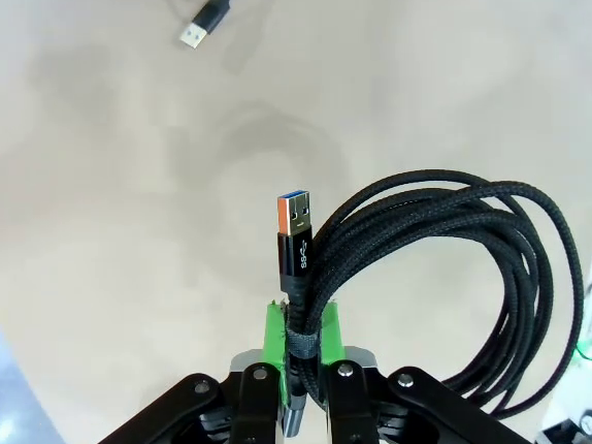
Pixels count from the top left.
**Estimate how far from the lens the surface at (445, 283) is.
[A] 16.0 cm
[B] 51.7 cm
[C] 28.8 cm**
C

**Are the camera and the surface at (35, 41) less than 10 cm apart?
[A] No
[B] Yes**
A

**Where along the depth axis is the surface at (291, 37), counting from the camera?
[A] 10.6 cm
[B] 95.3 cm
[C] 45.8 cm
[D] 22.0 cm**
D

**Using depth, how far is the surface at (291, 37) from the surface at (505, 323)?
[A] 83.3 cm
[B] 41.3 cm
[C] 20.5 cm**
C

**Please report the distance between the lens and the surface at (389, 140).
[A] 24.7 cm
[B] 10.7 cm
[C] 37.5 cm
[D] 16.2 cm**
A

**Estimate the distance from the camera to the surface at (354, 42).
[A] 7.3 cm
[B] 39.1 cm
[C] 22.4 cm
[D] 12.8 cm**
C

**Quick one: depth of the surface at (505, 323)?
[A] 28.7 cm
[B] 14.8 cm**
B

